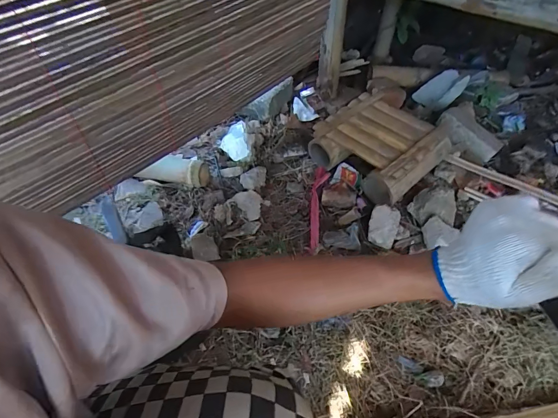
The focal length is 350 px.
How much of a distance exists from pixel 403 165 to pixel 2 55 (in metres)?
0.802

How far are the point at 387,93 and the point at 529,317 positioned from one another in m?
0.766

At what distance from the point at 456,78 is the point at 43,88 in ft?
4.156

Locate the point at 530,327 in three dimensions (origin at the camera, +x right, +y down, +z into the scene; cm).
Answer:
(51.7, 24.4, 69.7)

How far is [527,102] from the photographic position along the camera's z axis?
135.5cm

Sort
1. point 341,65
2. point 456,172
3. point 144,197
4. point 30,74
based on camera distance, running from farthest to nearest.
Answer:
point 341,65 > point 456,172 > point 144,197 > point 30,74

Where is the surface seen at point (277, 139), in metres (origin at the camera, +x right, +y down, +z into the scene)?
(-0.002, -0.206, 1.038)

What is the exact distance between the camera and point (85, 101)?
62.4 cm

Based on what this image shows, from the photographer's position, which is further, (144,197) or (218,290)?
(144,197)

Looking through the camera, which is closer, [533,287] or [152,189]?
[533,287]

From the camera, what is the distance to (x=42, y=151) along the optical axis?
623 millimetres

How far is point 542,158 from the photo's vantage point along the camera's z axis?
3.730ft

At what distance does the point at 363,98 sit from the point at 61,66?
79.1 cm

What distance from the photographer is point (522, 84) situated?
142.8cm

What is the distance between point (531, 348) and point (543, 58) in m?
1.535

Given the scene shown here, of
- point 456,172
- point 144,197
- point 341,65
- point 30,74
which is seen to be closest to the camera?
point 30,74

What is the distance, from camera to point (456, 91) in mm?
1280

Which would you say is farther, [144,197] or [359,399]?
[144,197]

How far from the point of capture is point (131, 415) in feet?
0.994

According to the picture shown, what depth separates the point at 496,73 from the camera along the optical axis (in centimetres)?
136.2

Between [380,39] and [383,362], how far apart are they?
1.252 meters

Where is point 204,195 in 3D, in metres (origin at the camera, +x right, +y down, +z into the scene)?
(-0.191, -0.034, 0.915)

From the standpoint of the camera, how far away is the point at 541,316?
0.720 metres
